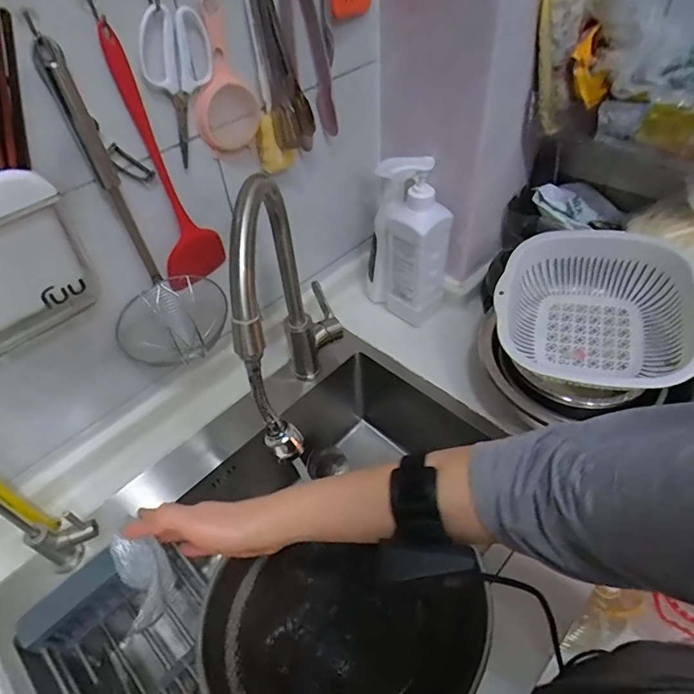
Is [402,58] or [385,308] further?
[385,308]

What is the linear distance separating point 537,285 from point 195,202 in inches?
20.55

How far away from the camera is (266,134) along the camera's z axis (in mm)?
627

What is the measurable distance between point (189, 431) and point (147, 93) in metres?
0.476

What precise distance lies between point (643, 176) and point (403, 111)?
1.175 ft

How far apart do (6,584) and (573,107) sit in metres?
0.975

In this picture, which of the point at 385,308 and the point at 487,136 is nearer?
the point at 487,136

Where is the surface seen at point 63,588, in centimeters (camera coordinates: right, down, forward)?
(-36.4, 31.0, 62.0)

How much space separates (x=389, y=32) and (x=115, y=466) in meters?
0.724

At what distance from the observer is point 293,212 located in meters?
0.770

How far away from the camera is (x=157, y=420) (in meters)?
0.742

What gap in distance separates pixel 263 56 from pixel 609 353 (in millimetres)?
597

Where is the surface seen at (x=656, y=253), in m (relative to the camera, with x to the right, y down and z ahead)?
(0.431, -0.131, 0.674)

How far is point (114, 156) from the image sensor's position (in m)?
0.518

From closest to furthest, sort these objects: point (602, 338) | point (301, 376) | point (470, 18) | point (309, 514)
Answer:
point (309, 514) → point (470, 18) → point (602, 338) → point (301, 376)

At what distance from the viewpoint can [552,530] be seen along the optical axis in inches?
13.34

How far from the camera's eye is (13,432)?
607mm

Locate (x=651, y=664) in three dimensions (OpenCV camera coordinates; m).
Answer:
(0.282, 0.294, 0.449)

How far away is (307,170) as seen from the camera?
73.3 centimetres

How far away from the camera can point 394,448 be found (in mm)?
936

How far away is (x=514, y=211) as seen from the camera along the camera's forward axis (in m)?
0.825

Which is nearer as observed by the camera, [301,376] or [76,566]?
[76,566]

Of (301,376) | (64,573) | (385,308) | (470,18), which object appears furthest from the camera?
(385,308)
